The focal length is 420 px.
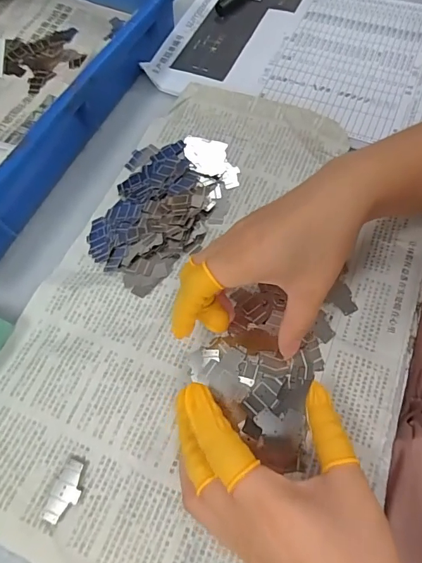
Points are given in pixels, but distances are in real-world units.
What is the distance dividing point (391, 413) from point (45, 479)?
0.226m

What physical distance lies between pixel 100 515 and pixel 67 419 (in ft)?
0.206

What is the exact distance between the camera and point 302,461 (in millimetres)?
271

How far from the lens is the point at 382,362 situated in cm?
28.6

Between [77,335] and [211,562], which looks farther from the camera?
[77,335]

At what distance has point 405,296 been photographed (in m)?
0.300

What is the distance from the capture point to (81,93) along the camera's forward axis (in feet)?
1.115

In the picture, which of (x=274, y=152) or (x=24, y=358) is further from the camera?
(x=274, y=152)

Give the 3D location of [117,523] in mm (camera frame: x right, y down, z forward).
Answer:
(-54, 143, 272)

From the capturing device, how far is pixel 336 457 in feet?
0.723

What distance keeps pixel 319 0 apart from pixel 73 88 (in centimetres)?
30.0

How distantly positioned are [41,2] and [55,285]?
349mm

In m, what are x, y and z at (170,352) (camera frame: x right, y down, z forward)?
(-0.028, 0.048, 0.307)

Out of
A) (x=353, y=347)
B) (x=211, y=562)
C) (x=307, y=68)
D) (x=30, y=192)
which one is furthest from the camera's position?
(x=307, y=68)

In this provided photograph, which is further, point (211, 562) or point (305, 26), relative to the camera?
point (305, 26)

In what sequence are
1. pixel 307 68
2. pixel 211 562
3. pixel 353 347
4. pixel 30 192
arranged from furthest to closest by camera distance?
pixel 307 68 > pixel 30 192 > pixel 353 347 > pixel 211 562

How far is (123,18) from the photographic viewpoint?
0.452 meters

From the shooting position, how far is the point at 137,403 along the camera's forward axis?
29.6 cm

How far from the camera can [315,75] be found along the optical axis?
392mm

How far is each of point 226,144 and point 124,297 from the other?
0.167m

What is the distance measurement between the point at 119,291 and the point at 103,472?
4.81 inches

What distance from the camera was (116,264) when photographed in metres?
0.339

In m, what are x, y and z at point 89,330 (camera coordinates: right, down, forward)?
(-0.089, 0.034, 0.322)
